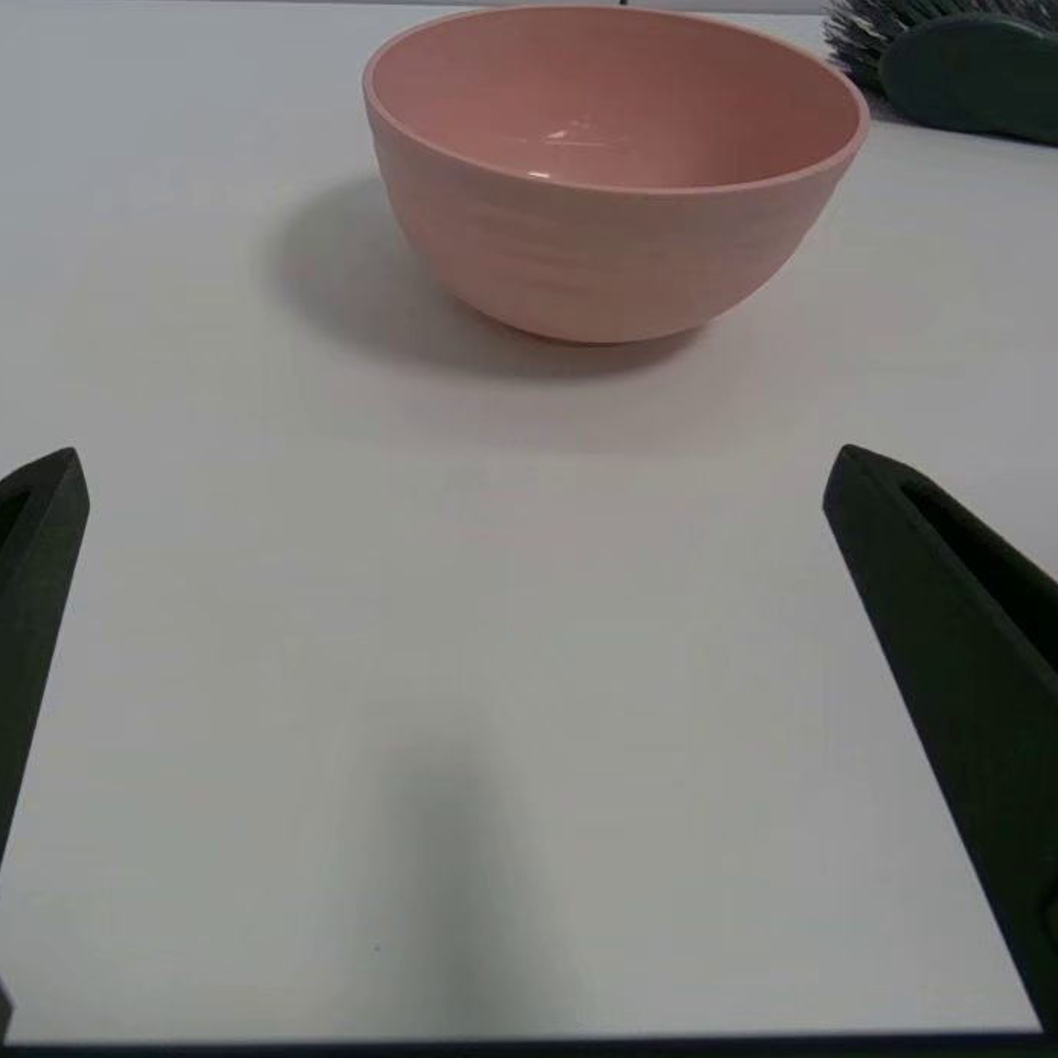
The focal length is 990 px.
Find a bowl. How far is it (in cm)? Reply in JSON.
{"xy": [620, 142], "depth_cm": 36.0}
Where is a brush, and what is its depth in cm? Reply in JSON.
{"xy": [993, 55], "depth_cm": 42.8}
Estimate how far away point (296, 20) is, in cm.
56.9
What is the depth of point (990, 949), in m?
0.180
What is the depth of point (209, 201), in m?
0.397
